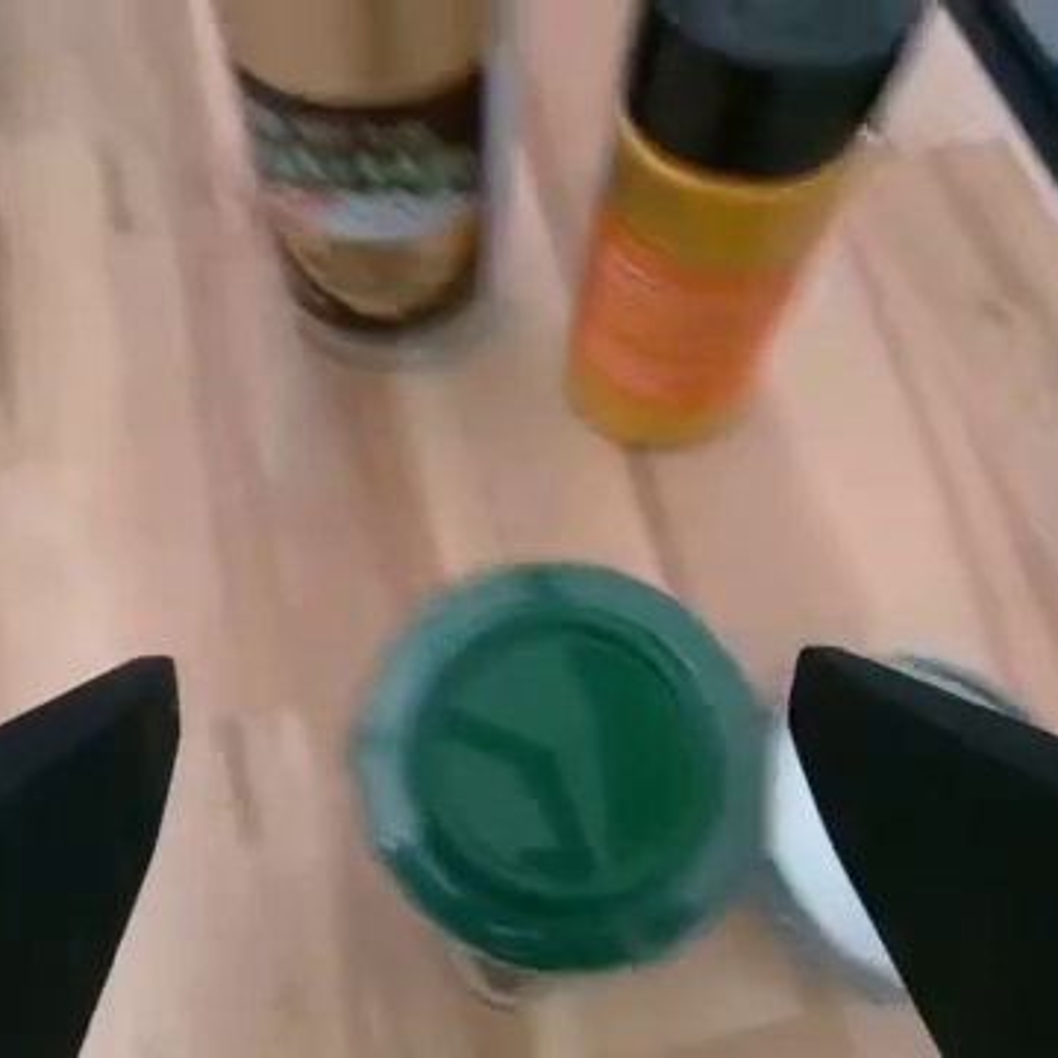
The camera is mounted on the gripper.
Edge to edge, how wide is the green cap?

4.3 cm

